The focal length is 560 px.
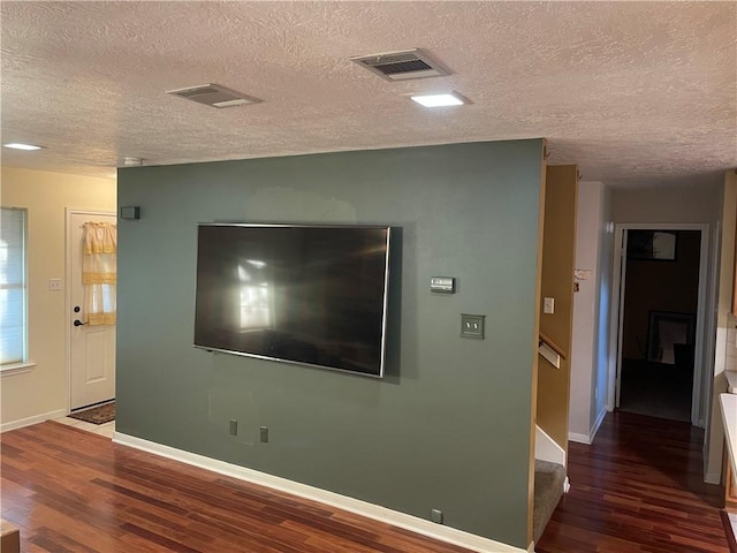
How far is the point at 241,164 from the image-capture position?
4133mm

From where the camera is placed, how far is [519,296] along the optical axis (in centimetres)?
314

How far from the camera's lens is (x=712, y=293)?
4.89 m

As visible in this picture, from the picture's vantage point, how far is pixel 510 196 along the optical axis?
3150 mm

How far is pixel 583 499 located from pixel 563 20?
354 centimetres

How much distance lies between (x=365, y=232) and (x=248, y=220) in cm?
107

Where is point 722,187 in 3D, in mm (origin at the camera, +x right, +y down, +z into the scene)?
(2672, -673, 4223)

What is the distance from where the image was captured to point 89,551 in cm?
321

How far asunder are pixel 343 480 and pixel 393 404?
27.1 inches

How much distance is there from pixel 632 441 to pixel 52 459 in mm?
5019

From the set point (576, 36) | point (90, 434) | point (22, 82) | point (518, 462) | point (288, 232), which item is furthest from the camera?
point (90, 434)

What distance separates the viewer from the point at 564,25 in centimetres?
148

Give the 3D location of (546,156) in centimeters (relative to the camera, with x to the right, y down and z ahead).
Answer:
(105, -71, 331)

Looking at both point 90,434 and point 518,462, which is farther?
point 90,434

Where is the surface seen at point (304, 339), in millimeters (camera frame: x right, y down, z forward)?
(-428, 420, 3748)

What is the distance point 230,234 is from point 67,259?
249cm

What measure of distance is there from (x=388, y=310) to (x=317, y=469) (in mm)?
1276

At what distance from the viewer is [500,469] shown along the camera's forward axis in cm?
326

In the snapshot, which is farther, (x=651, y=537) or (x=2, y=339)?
(x=2, y=339)

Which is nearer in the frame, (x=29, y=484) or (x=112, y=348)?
(x=29, y=484)

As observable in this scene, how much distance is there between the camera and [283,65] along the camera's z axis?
189cm

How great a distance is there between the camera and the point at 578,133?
9.37 ft

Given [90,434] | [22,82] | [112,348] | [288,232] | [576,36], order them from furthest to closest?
1. [112,348]
2. [90,434]
3. [288,232]
4. [22,82]
5. [576,36]
